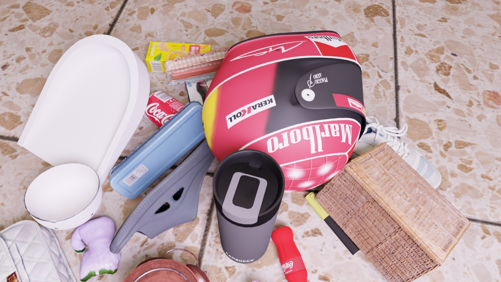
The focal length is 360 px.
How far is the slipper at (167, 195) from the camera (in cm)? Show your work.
Opposite edges: (112, 252), (213, 155)
Actual size across the view ≈ 23.6 cm
Size in pixels = √((213 − 112)² + (252 − 155)²) = 140 px
Depth = focal length × actual size ÷ size in pixels = 360 × 23.6 ÷ 140 = 60.7 cm
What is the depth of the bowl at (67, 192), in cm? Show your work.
Opposite edges: (24, 196), (102, 196)
Actual size across the view ≈ 12.8 cm
Size in pixels = 102 − 24 = 78 px
Depth = focal length × actual size ÷ size in pixels = 360 × 12.8 ÷ 78 = 59.1 cm
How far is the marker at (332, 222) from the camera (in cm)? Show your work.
Opposite edges: (308, 193), (355, 253)
Actual size across the view ≈ 13.1 cm
Size in pixels = √((355 − 308)² + (253 − 193)²) = 76 px
Depth = focal length × actual size ÷ size in pixels = 360 × 13.1 ÷ 76 = 62.1 cm
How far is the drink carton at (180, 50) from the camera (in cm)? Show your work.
Opposite edges: (148, 46), (211, 49)
Actual size across the view ≈ 13.7 cm
Size in pixels = √((211 − 148)² + (49 − 46)²) = 63 px
Depth = focal length × actual size ÷ size in pixels = 360 × 13.7 ÷ 63 = 78.3 cm
